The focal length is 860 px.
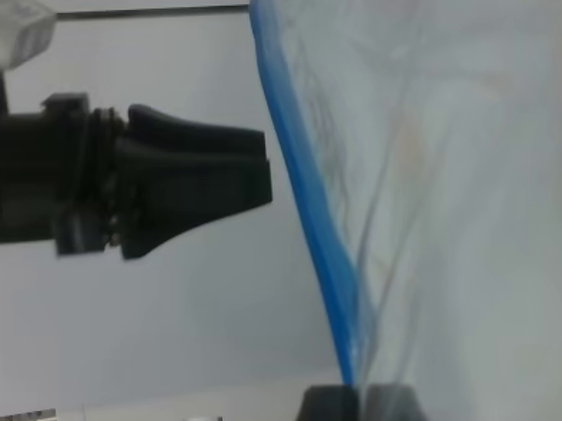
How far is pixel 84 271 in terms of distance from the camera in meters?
0.820

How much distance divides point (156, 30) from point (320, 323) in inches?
13.50

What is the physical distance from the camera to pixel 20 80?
29.30 inches

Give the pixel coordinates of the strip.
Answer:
(298, 171)

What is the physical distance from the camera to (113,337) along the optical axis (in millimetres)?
848

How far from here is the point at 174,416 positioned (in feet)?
4.823

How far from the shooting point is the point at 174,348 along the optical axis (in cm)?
86.8

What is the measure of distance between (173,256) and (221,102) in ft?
0.521

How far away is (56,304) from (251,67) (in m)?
0.289

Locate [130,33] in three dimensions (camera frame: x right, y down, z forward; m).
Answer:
(-0.127, -0.150, 0.744)

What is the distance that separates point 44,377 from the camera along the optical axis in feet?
2.784

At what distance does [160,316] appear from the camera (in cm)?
85.2

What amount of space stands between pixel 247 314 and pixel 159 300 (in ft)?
0.298

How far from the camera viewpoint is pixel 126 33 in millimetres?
743

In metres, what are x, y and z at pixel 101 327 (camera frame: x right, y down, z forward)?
(-0.173, 0.113, 0.842)
